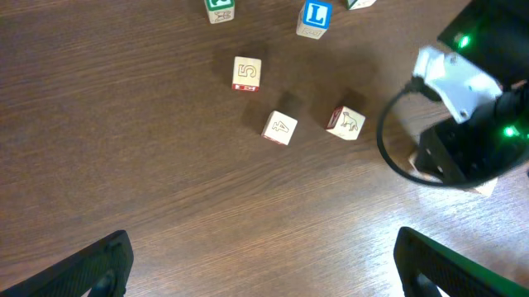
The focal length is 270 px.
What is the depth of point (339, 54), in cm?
34.3
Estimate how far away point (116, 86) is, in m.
0.310
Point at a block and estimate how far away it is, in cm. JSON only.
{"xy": [345, 123], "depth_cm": 31.3}
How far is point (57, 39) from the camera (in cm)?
30.1
